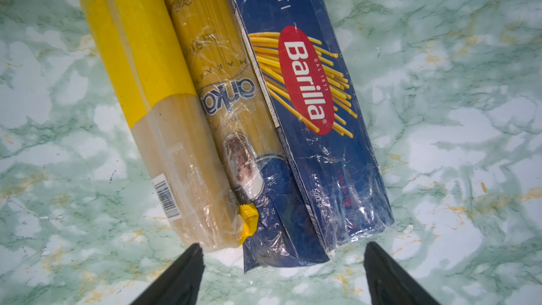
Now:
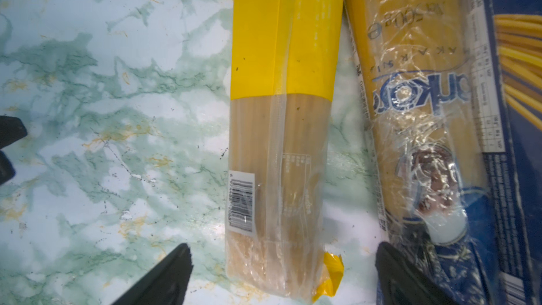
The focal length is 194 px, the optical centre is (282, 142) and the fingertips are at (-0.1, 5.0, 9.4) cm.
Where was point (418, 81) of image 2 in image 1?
[213, 91]
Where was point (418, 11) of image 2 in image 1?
[198, 41]
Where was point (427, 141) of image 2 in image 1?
[230, 132]
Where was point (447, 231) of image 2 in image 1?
[254, 189]
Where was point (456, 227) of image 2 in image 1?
[258, 185]
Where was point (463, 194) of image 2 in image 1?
[257, 161]
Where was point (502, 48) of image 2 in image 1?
[257, 57]
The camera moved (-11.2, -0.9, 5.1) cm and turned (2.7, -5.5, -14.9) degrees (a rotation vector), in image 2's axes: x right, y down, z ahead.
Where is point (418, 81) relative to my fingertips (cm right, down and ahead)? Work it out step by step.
Match in image 1: (213, 91)
Lens distortion: small
With the camera's turn undone = (213, 91) rotated by (-2.7, 5.5, 14.9) degrees = (247, 89)
Shift in x = 247 - 418 = -171 px
Pixels from centre = 247 - 282 = -35 px
Depth = (focal length * move right - pixels from centre * move ahead) / shift = (194 * (-11.2) - (-35) * 5.1) / (-171) = (-2172.8 - (-178.5)) / (-171) = -1994.3 / (-171) = 11.7 cm
Right of the camera ~ 8.2 cm
Down from the camera ~ -3.5 cm
Offset = (right, down, depth) - fingertips = (8.2, -3.5, 11.7) - (-0.1, 5.0, 9.4) = (8.3, -8.5, 2.3) cm
Between the fingers? no
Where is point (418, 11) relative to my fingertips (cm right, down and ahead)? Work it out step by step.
Match in image 1: (198, 41)
Lens distortion: small
With the camera's turn undone = (198, 41) rotated by (-2.7, 5.5, 14.9) degrees = (247, 40)
Shift in x = 247 - 418 = -171 px
Pixels from centre = 247 - 282 = -35 px
Depth = (focal length * move right - pixels from centre * move ahead) / shift = (194 * (-11.2) - (-35) * 5.1) / (-171) = (-2172.8 - (-178.5)) / (-171) = -1994.3 / (-171) = 11.7 cm
Right of the camera ~ 8.2 cm
Down from the camera ~ -7.6 cm
Offset = (right, down, depth) - fingertips = (8.2, -7.6, 11.7) - (-0.1, 5.0, 9.4) = (8.3, -12.6, 2.3) cm
Between the fingers? no
